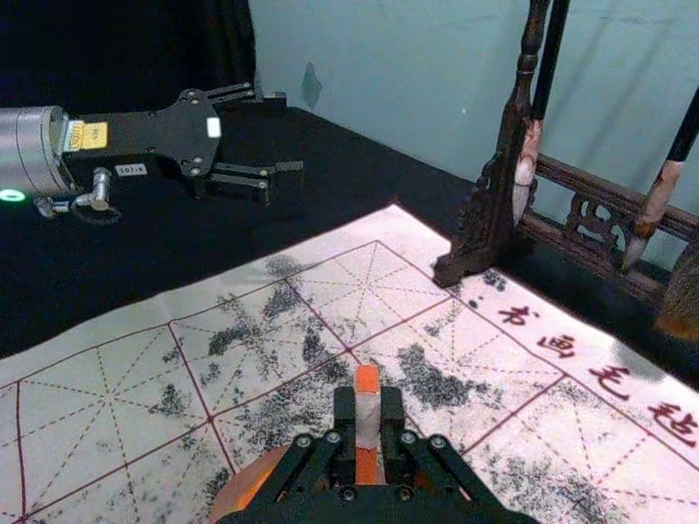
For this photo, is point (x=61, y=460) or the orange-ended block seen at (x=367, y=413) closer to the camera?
the orange-ended block seen at (x=367, y=413)

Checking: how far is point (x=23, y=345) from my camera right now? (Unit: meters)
approx. 0.313 meters

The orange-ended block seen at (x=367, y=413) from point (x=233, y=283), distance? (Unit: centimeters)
approx. 24.1 centimeters

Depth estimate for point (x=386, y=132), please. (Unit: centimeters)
approx. 59.3 centimeters

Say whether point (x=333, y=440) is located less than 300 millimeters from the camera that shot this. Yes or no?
yes

